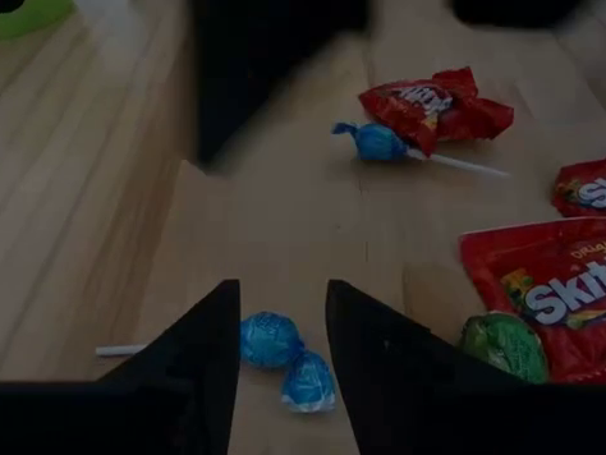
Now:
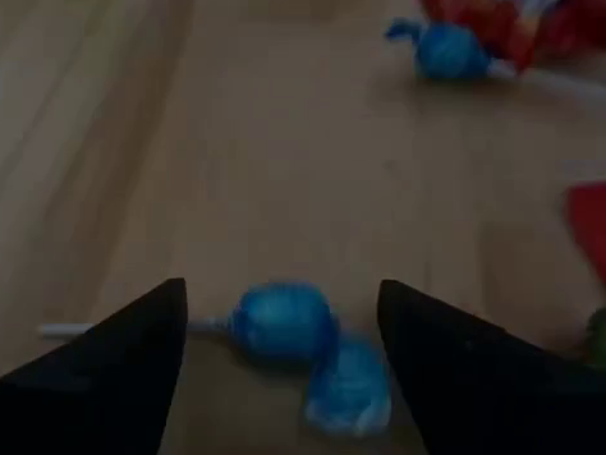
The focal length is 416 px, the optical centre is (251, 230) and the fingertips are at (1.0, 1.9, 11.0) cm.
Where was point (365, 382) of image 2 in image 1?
[318, 383]
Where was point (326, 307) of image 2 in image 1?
[295, 331]
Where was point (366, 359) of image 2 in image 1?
[319, 367]
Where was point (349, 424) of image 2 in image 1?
[309, 409]
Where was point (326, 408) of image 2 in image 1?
[294, 401]
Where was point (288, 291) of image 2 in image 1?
[268, 319]
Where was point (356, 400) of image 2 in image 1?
[312, 396]
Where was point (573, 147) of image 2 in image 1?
[465, 208]
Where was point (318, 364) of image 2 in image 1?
[289, 371]
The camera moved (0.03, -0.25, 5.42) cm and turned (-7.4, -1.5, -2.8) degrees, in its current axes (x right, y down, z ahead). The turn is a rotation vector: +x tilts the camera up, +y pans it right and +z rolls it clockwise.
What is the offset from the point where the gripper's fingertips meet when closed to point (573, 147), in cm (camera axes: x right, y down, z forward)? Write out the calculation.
In image 1: (465, 208)
Lens distortion: small
Without the rotation = (465, 208) rotated by (7.4, 1.5, 2.8) degrees = (484, 164)
Parallax in x = 484 - 573 = -89 px
Pixels from centre = 484 - 251 = 233 px
Depth = (focal length · move right - pixels from centre · move ahead) / parallax = (416 · 0.03 - 233 · 5.42) / (-89) = (12.48 - 1262.86) / (-89) = -1250.38 / (-89) = 14.0 cm
Right of the camera ≈ 11.0 cm
Down from the camera ≈ -2.8 cm
Offset = (right, down, depth) - fingertips = (11.0, -2.8, 14.0) - (1.0, 1.9, 11.0) = (10.0, -4.7, 3.0) cm
Between the fingers? no
